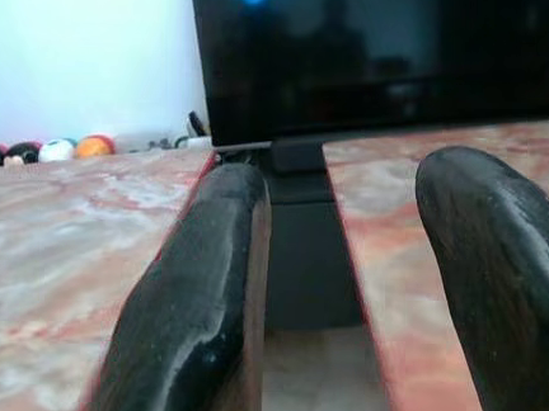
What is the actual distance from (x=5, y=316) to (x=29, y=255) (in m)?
0.125

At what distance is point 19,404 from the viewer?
31.3 centimetres

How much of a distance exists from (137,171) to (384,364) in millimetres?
588

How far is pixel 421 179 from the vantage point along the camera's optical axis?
0.097 metres

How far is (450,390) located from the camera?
0.988 ft

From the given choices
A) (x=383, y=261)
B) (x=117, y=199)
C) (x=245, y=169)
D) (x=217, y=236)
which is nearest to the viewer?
(x=217, y=236)

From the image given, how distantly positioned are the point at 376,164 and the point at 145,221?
0.350 m

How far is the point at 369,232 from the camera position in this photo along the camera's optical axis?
1.720 feet

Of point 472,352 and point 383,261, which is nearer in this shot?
point 472,352

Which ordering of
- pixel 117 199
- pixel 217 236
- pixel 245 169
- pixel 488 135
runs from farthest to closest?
pixel 488 135, pixel 117 199, pixel 245 169, pixel 217 236

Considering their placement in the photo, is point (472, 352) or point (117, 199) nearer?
point (472, 352)

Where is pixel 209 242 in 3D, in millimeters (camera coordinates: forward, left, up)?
(66, 9, -5)

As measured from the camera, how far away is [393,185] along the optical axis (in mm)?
652

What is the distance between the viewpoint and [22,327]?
398mm

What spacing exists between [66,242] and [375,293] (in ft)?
1.120

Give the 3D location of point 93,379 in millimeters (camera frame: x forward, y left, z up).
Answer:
(346, 123, -118)

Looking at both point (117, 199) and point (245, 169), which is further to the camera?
point (117, 199)

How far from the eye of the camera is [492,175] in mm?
79

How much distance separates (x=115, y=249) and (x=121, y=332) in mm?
490

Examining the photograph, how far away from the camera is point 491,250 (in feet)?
0.229

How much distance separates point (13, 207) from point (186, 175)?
24.0cm

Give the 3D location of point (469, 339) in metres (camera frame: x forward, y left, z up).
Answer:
(0.078, -0.030, -0.021)

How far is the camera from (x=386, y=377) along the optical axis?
1.051 feet
